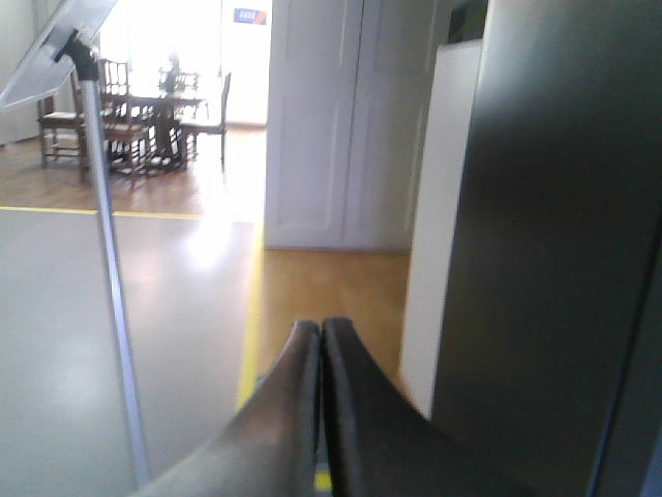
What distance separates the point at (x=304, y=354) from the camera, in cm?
9.6
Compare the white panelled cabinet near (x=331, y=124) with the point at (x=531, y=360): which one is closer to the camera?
point at (x=531, y=360)
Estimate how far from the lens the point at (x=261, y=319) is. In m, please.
2.054
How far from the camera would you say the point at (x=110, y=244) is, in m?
0.839
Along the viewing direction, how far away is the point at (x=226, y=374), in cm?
169.7
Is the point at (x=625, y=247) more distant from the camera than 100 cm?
No
